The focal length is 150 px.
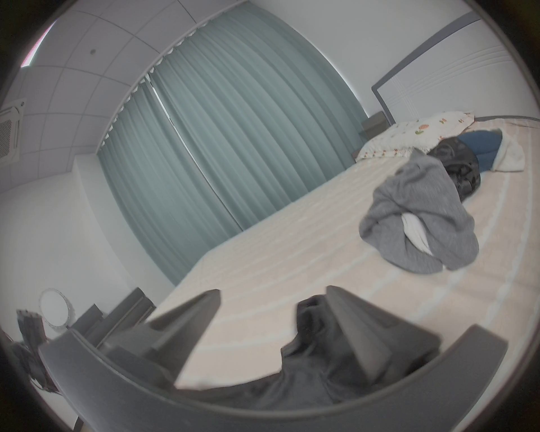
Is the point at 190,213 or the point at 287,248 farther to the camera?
the point at 190,213

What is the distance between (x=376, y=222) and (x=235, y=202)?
4.351ft

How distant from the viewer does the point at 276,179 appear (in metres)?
1.347

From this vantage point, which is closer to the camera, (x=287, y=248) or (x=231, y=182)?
(x=287, y=248)

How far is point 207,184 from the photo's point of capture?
1.417m

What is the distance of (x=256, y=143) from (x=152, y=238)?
6.224 ft

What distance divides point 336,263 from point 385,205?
15.7cm

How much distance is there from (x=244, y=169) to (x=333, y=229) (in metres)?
1.140

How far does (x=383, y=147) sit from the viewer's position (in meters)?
0.627

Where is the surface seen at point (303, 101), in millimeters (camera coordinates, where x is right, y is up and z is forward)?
(309, 1054, 1113)

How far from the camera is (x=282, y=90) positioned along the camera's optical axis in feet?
3.567

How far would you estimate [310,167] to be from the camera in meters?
1.281

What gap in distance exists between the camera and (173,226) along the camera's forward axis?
160.8cm

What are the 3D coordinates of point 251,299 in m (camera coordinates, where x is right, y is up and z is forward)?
(-0.045, -0.209, 0.333)

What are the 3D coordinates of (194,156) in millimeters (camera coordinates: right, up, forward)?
(-783, 617, 1345)

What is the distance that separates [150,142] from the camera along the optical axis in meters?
1.320

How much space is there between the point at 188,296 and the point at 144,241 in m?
1.908

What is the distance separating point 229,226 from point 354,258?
55.18 inches

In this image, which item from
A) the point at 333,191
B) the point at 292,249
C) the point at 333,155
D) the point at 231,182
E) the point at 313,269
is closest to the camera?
the point at 313,269

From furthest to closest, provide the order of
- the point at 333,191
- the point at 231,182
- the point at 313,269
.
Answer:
the point at 231,182
the point at 333,191
the point at 313,269

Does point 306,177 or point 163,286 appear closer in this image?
point 306,177

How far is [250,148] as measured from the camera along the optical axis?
1.282m

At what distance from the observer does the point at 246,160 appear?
1.318m
